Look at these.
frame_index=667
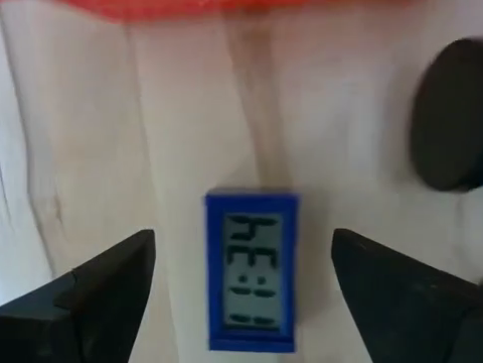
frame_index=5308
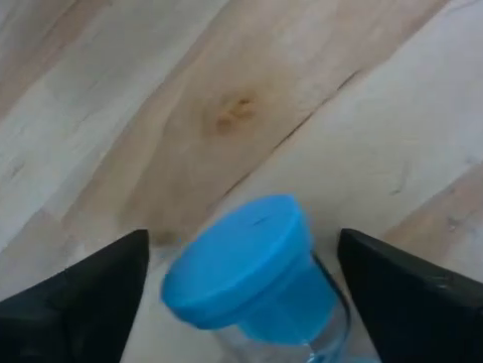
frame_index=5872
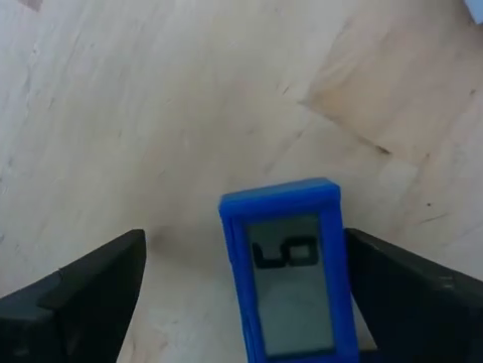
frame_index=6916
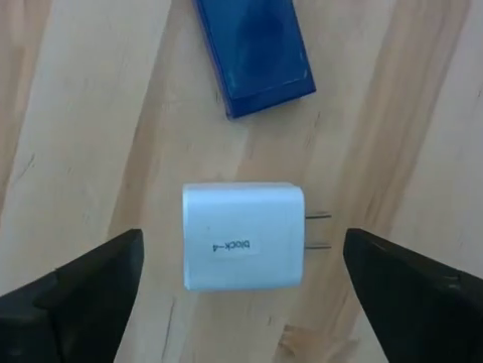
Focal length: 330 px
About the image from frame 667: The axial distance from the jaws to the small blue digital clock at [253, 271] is 0.9 cm.
